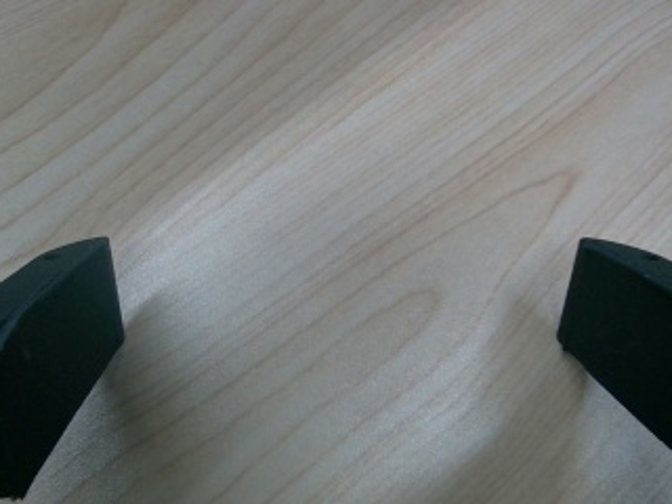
What is the depth value of pixel [70, 299]? (Unit: inches) 3.0 inches.
Work out how far pixel [139, 223] is from the camera's viewpoint. (Unit: inches) 5.6 inches.
What's the spatial distance between pixel [477, 131] and pixel [139, 223]? (Unit: inches) 4.8 inches.
Quick check: how far is pixel [521, 238] from pixel [232, 322]? (Unit: inches) 3.7 inches.
Quick one: pixel [521, 238] or pixel [103, 448], which is farther out from the camera? Pixel [521, 238].
